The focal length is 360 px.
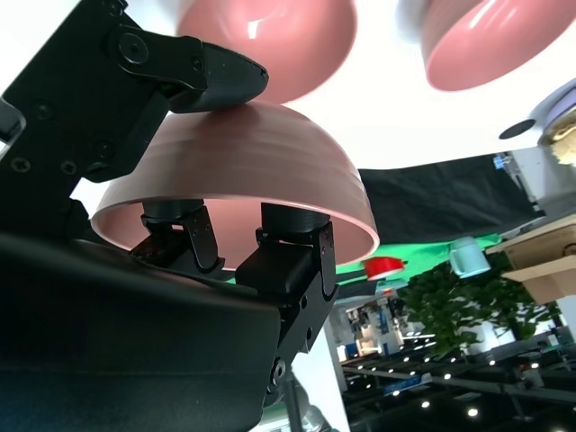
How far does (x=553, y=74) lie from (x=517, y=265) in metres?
1.514

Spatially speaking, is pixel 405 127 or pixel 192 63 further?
pixel 405 127

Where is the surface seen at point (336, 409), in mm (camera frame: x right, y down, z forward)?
(243, 1009, 1870)

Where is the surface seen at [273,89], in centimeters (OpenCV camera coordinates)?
(-1.4, -10.8, 29.5)

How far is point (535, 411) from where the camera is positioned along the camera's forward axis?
435.3cm

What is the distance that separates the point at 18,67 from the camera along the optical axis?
0.257 m

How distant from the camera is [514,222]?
0.887 metres

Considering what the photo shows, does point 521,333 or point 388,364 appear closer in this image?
point 521,333

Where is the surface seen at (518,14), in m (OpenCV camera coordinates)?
(0.196, -0.175, 0.300)

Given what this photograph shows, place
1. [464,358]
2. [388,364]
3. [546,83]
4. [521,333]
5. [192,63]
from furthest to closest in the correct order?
1. [388,364]
2. [464,358]
3. [521,333]
4. [546,83]
5. [192,63]

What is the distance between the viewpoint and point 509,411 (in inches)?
177.30

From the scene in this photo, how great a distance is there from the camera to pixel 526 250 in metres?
1.674

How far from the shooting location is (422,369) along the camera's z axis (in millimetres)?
5901

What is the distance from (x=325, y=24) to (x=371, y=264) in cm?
65.9

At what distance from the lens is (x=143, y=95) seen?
80mm

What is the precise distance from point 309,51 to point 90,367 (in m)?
0.280

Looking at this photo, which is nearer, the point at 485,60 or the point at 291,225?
the point at 291,225

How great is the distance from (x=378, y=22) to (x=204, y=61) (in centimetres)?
27.2

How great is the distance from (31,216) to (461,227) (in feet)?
3.040

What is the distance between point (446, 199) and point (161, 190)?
866 millimetres

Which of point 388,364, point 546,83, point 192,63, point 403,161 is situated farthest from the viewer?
point 388,364

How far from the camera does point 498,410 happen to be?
4588mm

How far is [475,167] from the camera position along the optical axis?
2.869ft
